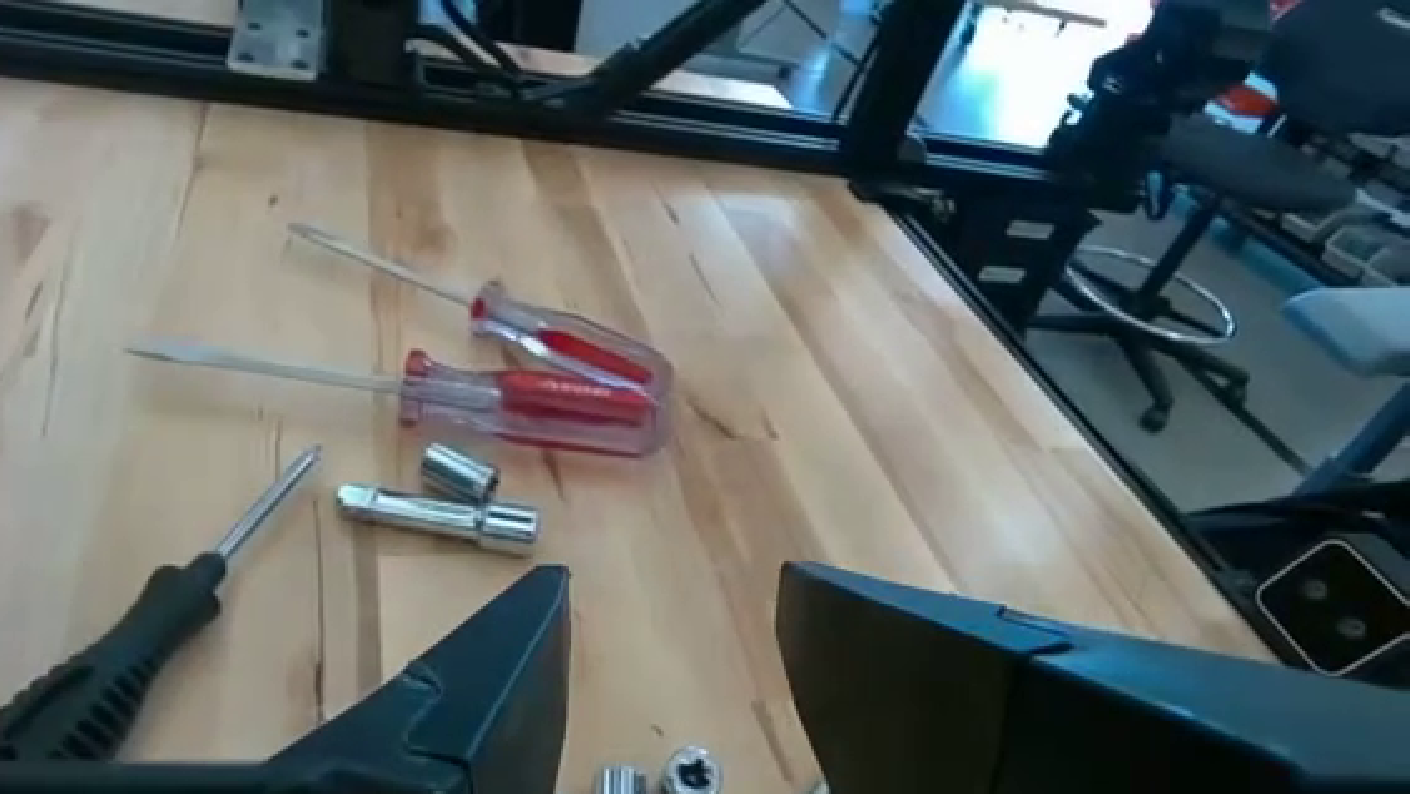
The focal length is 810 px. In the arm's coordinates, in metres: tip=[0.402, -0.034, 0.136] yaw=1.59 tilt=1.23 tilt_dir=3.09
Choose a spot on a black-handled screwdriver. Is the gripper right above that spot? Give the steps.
Black-handled screwdriver: pixel (111, 657)
Where the gripper would land: below the image
Error right in the image ≈ -0.122 m
Error up in the image ≈ 0.056 m
Image right, in the arm's axes = (cos(yaw), sin(yaw)) = (cos(1.59), sin(1.59)) = (-0.019, 1.000)
Image up, in the arm's axes = (-sin(yaw), cos(yaw)) = (-1.000, -0.019)
Move = error right × image right + error up × image up = -0.122 × (-0.019, 1.000) + 0.056 × (-1.000, -0.019) = (-0.054, -0.123) m
Goal = tip + move = (0.402, -0.034) + (-0.054, -0.123) = (0.348, -0.157) m
Distance to move = √((-0.054)² + (-0.123)²) = 0.134 m
Lined up (within 0.02 m)? 0.134 ≥ 0.02, so no
